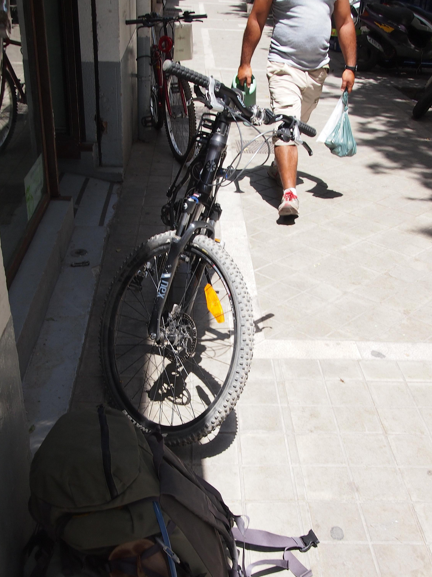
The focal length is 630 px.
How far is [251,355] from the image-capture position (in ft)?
9.20

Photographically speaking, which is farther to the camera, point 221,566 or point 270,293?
point 270,293

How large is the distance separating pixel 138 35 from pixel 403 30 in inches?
224

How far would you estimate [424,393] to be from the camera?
3.42 m

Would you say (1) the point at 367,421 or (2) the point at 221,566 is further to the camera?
(1) the point at 367,421

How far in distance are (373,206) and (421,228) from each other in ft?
1.85

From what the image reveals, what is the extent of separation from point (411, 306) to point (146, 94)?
4547 mm

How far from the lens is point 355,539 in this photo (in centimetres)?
256

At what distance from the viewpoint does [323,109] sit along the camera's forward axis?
9.18 m

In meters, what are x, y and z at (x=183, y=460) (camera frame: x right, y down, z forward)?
(-0.15, 0.79, 2.89)

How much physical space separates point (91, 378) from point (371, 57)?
33.5 ft

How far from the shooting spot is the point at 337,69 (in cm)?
1228

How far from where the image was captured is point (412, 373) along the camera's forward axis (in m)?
3.59

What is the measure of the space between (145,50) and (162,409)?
16.6 ft

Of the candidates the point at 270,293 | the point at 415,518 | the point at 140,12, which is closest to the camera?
the point at 415,518

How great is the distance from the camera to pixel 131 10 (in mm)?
6628

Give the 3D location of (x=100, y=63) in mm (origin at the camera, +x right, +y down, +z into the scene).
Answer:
(-997, -1945, 5542)

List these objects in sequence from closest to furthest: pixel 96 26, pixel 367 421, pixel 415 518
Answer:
1. pixel 415 518
2. pixel 367 421
3. pixel 96 26

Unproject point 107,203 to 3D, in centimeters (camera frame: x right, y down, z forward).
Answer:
(-92, -71, 539)

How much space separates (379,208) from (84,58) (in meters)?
2.93

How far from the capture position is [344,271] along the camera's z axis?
4661 mm

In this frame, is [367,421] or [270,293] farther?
[270,293]

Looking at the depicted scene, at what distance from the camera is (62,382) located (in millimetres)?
3256
